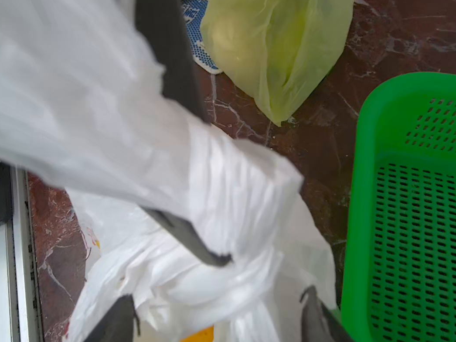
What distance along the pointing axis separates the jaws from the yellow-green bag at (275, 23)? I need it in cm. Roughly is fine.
27 cm
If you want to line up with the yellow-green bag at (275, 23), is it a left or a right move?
right
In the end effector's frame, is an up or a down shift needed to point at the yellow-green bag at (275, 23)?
up
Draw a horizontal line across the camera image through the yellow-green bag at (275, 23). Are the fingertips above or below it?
below
